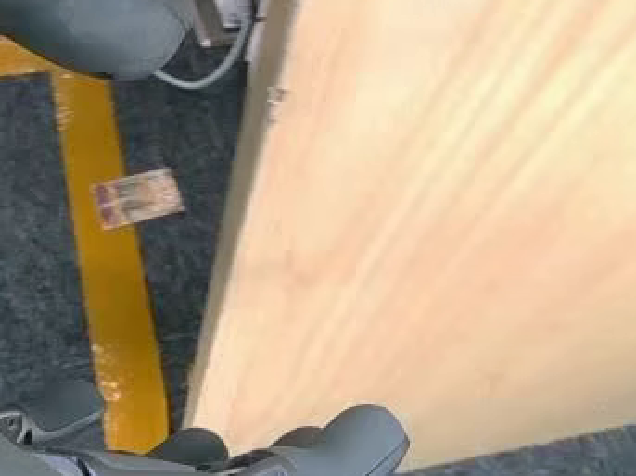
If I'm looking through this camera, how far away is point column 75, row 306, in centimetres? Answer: Looks like 76.3 cm.
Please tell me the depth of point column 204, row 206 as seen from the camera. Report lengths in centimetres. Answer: That's 84.6 cm.
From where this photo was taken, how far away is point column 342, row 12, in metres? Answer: About 0.161 m from the camera.
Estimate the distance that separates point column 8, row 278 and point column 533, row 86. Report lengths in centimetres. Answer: Straight line: 66.0 cm.
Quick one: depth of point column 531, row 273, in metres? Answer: It's about 0.338 m away.
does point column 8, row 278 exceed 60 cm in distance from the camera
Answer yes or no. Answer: yes
